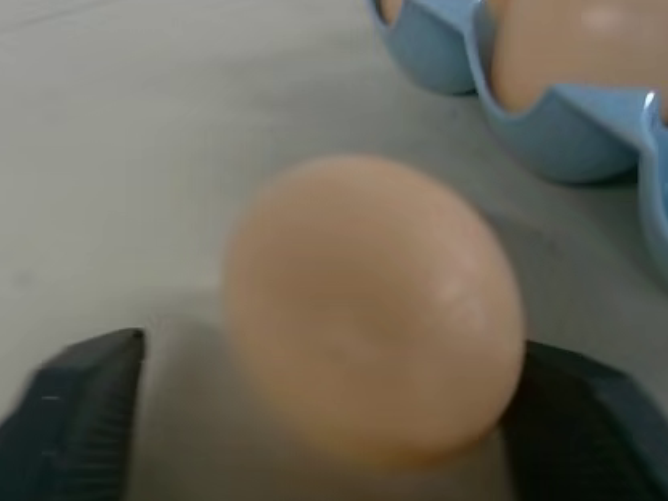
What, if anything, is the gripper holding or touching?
A brown egg is positioned between the dark jaws, but a visible gap on the left means that a firm grip is not evident.
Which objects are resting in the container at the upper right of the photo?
Brown eggs are resting in the blue container.
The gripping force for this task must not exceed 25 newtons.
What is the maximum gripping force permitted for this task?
25 newtons
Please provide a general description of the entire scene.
A brown egg appears in the centre of the view, between two dark gripper jaws, above a plain greyish surface. At the upper right, a blue holder with a scalloped edge contains further brown eggs. The image is somewhat blurred.
Can I get the width of the loose egg at pixel [378, 304]? Roughly is fine.
4 cm
